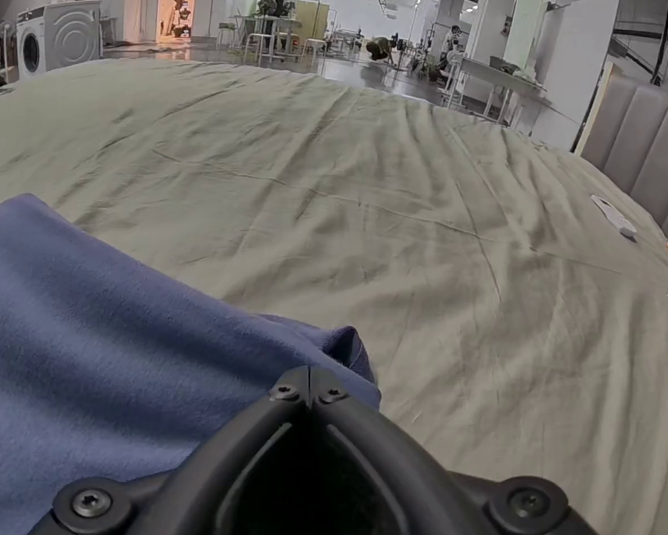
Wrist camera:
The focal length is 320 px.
the surface at [501, 36] observed depth = 404 centimetres
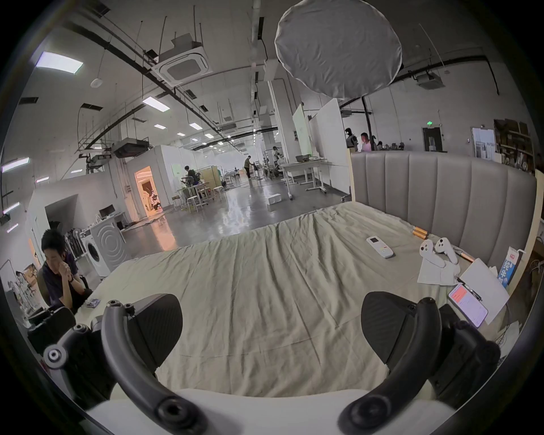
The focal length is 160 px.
the surface at [291, 175] observed depth = 504 centimetres
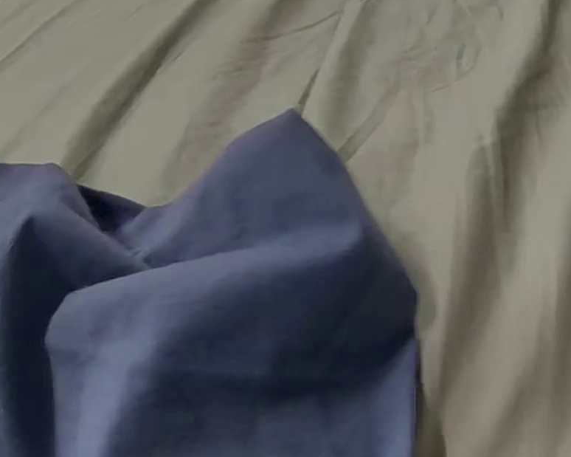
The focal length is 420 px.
the surface at [548, 294] observed depth = 12 centimetres
